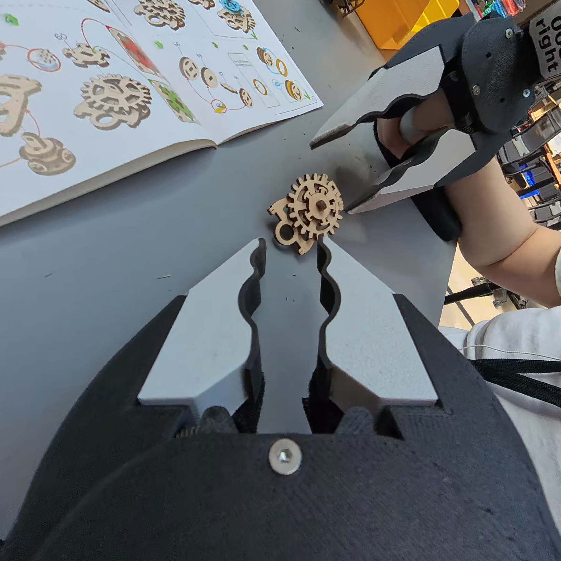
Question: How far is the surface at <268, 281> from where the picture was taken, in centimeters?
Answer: 16.6

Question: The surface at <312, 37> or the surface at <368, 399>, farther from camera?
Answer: surface at <312, 37>

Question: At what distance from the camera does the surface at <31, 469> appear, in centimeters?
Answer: 9.3

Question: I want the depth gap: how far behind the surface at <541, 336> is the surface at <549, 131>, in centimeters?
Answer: 241.3

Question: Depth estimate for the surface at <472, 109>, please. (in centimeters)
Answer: 17.8

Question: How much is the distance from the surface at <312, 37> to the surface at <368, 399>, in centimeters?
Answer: 38.3

